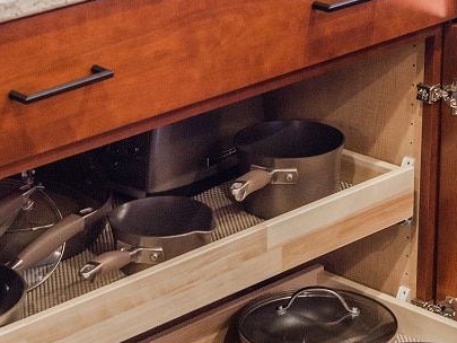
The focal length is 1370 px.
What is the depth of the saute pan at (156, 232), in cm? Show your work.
Endpoints: (82, 268), (215, 225)
True size: about 20.5 cm
Size in the image = sqrt((215 - 82)^2 + (268 - 225)^2) = 140 px
Depth = focal length * true size / size in the image = 1370 * 20.5 / 140 = 200.6 cm
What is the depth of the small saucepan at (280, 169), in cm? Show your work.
Endpoints: (230, 187), (339, 186)
True size: about 16.5 cm
Size in the image = sqrt((339 - 230)^2 + (187 - 186)^2) = 109 px
Depth = focal length * true size / size in the image = 1370 * 16.5 / 109 = 207.4 cm
